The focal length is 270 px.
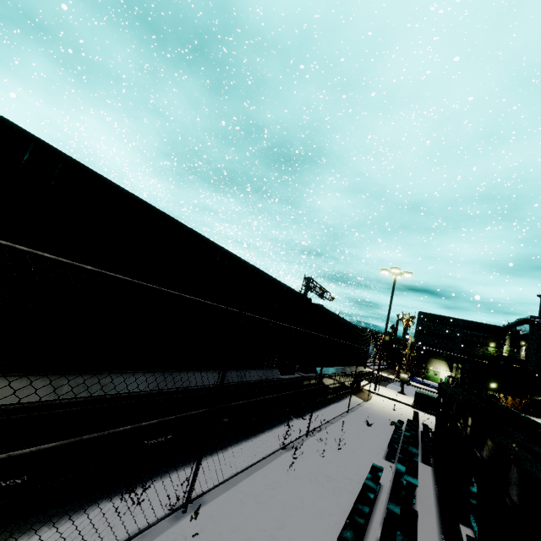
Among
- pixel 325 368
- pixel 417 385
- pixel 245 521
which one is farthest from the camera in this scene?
pixel 417 385

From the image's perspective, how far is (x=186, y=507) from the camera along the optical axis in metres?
4.08

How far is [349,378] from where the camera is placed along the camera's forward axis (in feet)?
51.9

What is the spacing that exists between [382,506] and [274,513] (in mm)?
2686

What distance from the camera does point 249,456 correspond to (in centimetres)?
608

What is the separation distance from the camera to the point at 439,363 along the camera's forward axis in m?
60.3

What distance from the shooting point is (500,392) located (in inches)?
1678

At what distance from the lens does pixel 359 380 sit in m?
18.8

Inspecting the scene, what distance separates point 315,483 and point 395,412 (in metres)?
12.5

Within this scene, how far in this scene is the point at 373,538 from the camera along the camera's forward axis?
4656 mm

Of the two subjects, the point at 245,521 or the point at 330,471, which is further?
the point at 330,471

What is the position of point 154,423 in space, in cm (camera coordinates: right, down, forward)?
(-144, 189, 335)

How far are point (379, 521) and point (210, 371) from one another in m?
4.31

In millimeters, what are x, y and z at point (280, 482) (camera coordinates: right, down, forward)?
(200, 4361, 5570)

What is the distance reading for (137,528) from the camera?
347 centimetres

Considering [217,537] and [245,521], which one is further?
[245,521]

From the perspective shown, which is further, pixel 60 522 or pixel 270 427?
pixel 270 427

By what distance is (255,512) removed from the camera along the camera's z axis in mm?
4500

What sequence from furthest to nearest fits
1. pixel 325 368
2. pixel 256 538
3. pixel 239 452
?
pixel 325 368 → pixel 239 452 → pixel 256 538

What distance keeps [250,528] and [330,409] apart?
8.66m

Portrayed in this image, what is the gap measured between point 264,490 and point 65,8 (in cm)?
1145

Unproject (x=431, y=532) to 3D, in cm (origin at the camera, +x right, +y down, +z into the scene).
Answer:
(315, 512, 529)

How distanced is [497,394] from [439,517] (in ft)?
167
